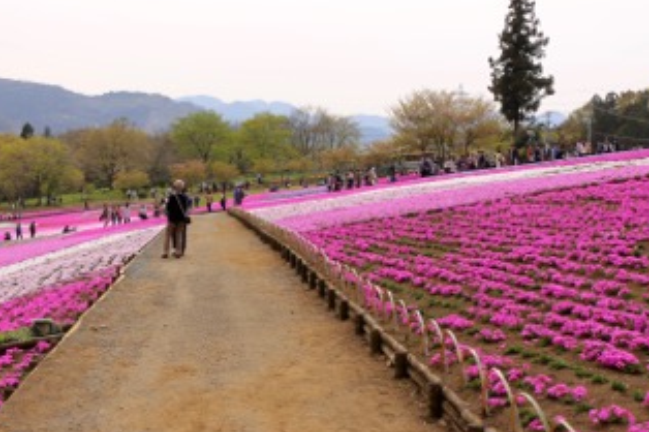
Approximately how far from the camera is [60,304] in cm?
2040

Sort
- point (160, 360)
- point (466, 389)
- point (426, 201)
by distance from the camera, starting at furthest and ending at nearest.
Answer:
point (426, 201), point (160, 360), point (466, 389)

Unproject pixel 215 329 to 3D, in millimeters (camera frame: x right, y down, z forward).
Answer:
(-2427, 2540, 16398)

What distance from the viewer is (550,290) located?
16.6 metres

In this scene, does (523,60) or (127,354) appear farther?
(523,60)

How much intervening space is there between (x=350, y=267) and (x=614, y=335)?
29.2 feet

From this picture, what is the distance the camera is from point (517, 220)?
2588 centimetres

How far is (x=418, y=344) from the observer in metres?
14.0

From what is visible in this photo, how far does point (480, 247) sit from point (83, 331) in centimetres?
1180

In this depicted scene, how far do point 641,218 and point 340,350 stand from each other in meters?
11.5

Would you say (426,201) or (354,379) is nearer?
(354,379)

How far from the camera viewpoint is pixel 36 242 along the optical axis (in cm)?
4881

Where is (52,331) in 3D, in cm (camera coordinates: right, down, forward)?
(-635, 271, 1670)

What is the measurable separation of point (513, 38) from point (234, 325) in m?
71.4

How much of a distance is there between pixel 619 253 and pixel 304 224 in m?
18.7

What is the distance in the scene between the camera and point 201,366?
45.2ft

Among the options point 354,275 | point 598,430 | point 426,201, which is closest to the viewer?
point 598,430

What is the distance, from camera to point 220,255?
27.9 meters

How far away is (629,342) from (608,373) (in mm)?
1109

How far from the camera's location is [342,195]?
169 ft

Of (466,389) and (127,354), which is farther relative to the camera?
(127,354)

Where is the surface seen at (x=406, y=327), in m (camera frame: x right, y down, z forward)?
(1.49, 2.12, 14.40)

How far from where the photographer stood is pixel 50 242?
46.8 metres
